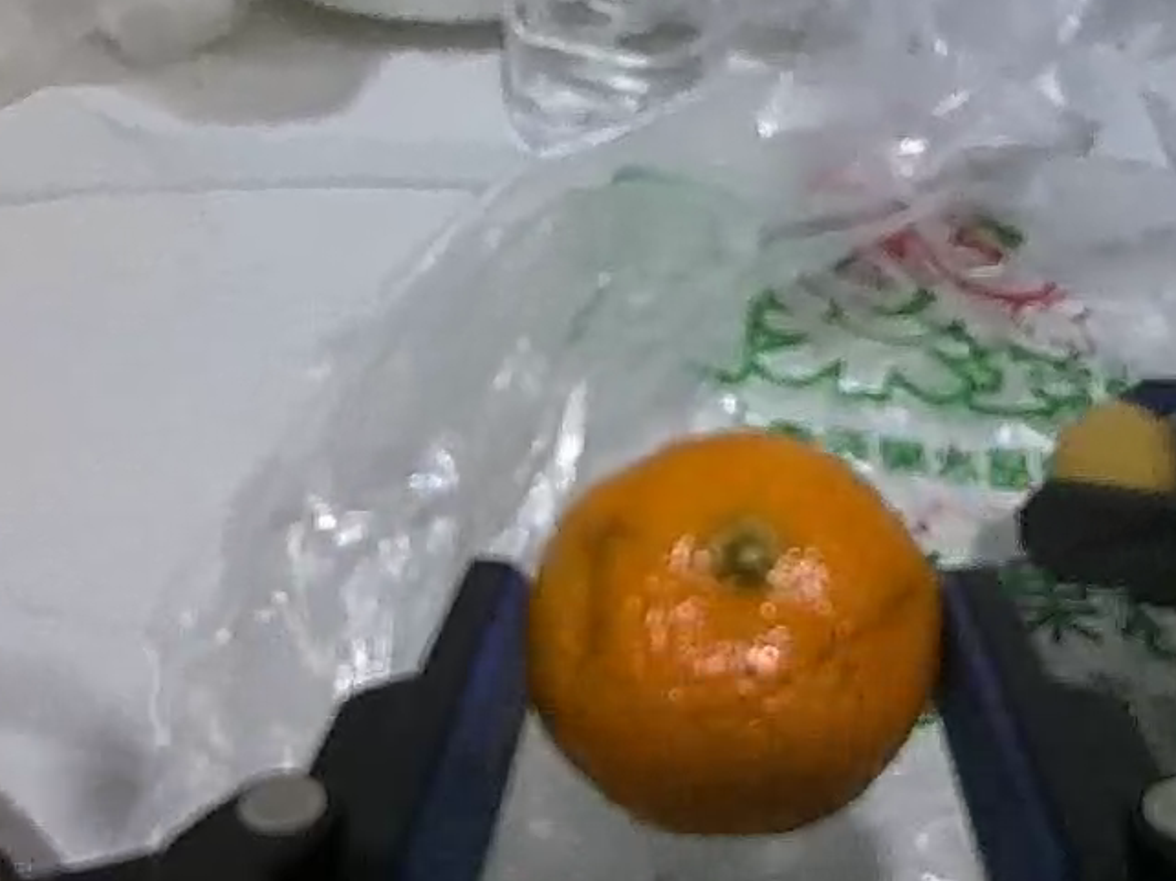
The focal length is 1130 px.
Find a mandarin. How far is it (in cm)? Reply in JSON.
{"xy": [737, 629], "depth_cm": 10.2}
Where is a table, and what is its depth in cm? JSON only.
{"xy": [4, 308], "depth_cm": 24.7}
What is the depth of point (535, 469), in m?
0.199
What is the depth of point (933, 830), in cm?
18.4
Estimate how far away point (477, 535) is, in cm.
17.9
